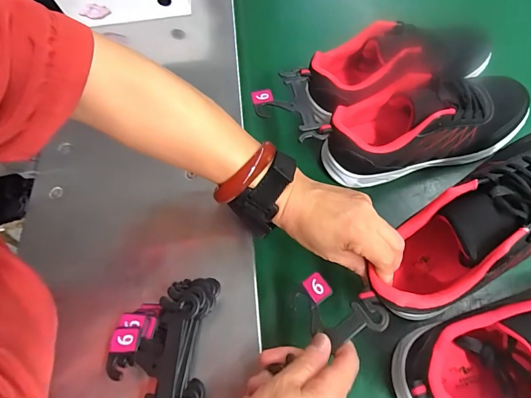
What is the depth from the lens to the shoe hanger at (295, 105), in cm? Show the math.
Edge pixels: (289, 71), (323, 140)
True size across the view: about 8.6 cm
Apparent size = sqrt((323 - 289)^2 + (140 - 71)^2) = 77 px
Focal length: about 360 px
Distance from the camera = focal length * true size / apparent size = 360 * 8.6 / 77 = 40.2 cm
